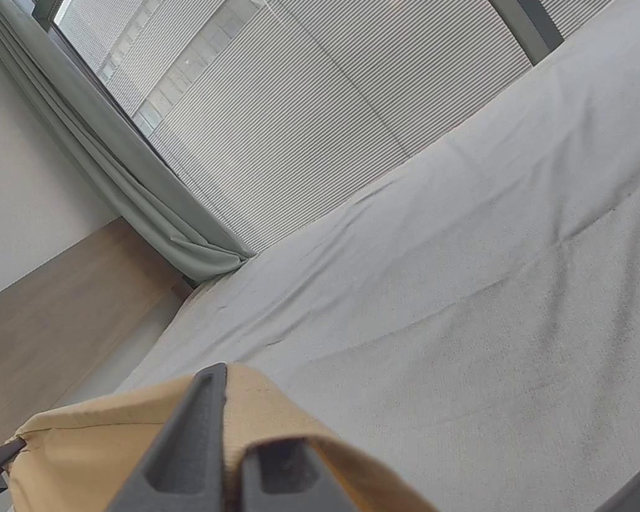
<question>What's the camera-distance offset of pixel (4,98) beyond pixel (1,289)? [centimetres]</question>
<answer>15.3 cm</answer>
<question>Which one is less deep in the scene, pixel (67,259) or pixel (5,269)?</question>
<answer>pixel (5,269)</answer>
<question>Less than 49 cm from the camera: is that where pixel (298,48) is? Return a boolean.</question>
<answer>false</answer>
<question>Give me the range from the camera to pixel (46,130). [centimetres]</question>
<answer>102.2 cm</answer>
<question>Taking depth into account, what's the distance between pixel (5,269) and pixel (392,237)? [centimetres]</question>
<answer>117.9 cm</answer>
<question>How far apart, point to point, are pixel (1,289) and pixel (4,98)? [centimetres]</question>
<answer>94.8 cm</answer>
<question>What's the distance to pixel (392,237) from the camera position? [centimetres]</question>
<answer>64.8 cm</answer>
